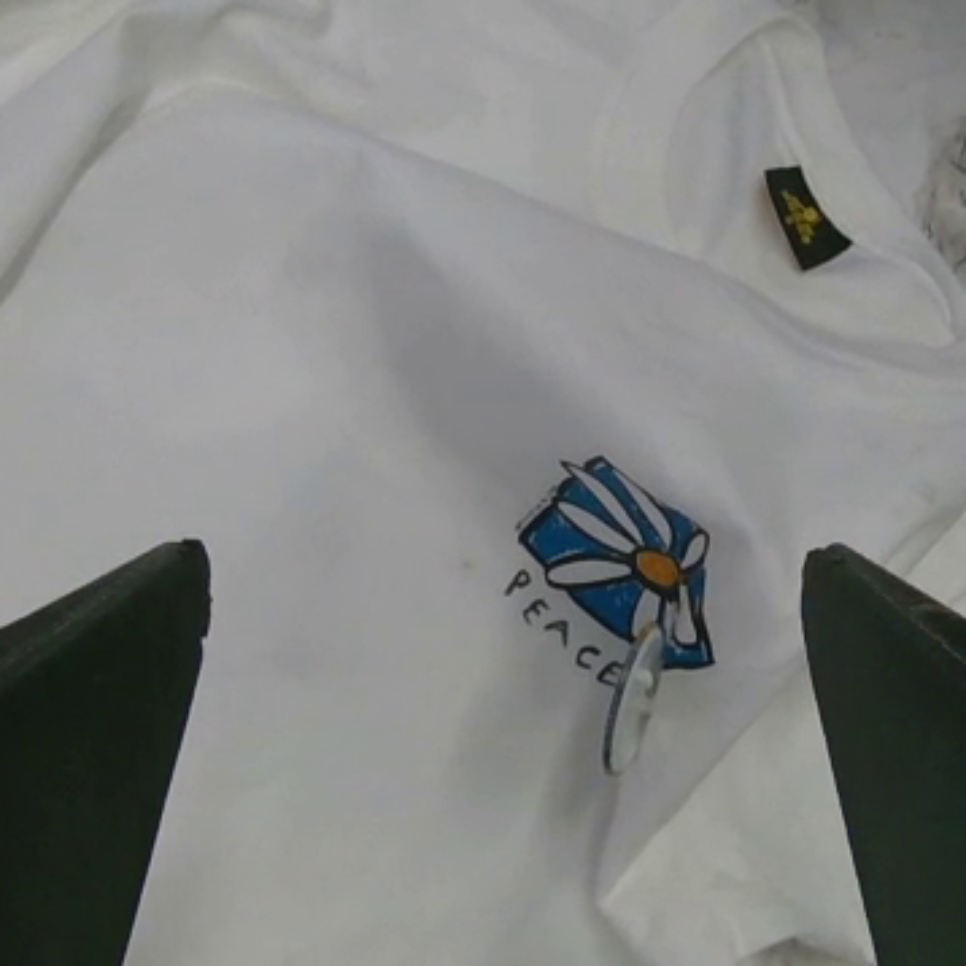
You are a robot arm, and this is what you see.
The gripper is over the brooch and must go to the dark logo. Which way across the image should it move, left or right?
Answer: right
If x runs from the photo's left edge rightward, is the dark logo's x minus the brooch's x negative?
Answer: no
